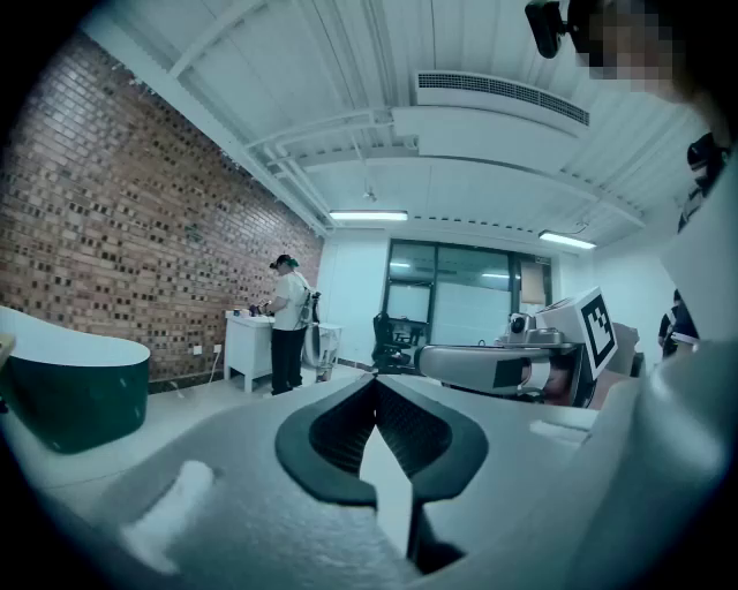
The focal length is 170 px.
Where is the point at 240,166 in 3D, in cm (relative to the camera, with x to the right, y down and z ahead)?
(-148.5, -139.6, 143.8)

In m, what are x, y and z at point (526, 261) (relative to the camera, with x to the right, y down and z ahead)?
(3.294, -0.613, 2.973)

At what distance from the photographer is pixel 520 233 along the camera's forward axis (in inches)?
106.68

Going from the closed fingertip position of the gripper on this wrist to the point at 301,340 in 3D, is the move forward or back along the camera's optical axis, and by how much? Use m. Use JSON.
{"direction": "forward", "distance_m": 1.557}

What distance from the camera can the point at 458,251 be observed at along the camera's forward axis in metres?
3.191

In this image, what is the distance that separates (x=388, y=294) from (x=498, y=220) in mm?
2447

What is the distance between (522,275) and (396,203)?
2.962 meters

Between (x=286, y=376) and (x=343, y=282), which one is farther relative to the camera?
(x=343, y=282)

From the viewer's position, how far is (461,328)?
2892 millimetres

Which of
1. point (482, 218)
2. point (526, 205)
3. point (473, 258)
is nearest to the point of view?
point (526, 205)

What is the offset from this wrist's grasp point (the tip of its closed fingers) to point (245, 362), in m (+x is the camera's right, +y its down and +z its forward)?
(-1.326, 0.705, 1.387)

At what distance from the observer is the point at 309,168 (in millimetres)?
1849

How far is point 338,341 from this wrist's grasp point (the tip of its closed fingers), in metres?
3.035

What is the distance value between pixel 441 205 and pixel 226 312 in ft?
10.961

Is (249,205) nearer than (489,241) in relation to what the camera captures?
Yes

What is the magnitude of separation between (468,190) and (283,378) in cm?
326.2

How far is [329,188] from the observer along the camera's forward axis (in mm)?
2500

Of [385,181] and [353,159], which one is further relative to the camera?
[385,181]

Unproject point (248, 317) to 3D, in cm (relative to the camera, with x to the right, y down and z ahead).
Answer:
(-136.1, 30.8, 167.4)

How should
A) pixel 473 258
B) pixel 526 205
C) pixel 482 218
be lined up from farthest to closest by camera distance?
pixel 473 258 > pixel 482 218 > pixel 526 205

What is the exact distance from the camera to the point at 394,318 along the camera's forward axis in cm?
302.1

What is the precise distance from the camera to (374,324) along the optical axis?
262.4cm

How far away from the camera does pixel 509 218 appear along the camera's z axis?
8.009 ft

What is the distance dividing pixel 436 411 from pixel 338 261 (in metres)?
3.419

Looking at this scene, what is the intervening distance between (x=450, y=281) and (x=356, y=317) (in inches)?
73.17

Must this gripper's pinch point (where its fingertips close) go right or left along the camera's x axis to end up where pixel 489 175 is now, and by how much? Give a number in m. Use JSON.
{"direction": "right", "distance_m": 1.472}

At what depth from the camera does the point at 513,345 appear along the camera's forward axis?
145 millimetres
